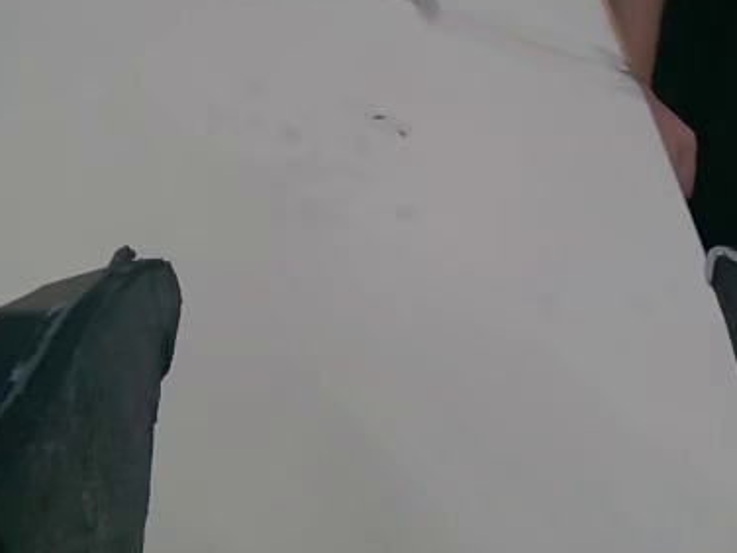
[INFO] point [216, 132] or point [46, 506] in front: Point [46, 506].
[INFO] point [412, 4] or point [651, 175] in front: Point [651, 175].
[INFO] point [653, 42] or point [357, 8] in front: Point [357, 8].
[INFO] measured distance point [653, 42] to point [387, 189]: 46.1 centimeters.
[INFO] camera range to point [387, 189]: 25.5 centimeters.
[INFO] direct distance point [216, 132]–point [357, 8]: 13.6 centimeters.
